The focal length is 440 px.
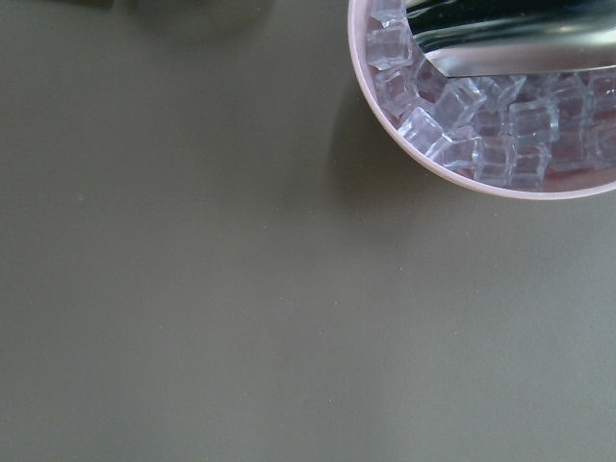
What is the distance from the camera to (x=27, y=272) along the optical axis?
14.58 inches

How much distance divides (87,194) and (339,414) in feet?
0.873

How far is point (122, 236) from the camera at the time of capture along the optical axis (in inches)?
14.18

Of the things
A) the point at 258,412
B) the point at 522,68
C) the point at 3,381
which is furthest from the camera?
the point at 3,381

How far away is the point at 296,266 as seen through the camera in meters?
0.337

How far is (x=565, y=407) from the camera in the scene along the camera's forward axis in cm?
30.2

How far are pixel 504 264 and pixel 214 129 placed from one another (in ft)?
0.793

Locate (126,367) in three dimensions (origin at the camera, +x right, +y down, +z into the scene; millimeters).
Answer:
(-144, 109, 351)

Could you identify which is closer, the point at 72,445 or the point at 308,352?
the point at 308,352

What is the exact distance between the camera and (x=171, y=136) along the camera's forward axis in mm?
361

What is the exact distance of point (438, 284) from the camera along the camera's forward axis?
32.1 centimetres

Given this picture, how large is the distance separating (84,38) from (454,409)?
41.9 centimetres

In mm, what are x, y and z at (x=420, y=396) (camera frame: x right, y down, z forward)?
(79, 119, 317)

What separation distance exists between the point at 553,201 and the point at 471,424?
0.548 ft

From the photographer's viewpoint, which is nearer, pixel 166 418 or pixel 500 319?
pixel 500 319

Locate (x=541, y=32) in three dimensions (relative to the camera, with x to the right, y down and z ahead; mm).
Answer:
(122, -104, 234)

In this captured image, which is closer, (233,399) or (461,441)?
(461,441)

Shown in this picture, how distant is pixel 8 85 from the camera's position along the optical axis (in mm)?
387

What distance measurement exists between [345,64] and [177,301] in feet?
0.740

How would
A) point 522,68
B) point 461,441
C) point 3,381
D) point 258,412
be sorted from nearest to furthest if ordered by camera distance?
point 522,68, point 461,441, point 258,412, point 3,381

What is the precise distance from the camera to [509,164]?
272 mm

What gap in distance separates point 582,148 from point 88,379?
38.8 cm

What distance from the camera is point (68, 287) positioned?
1.193 ft
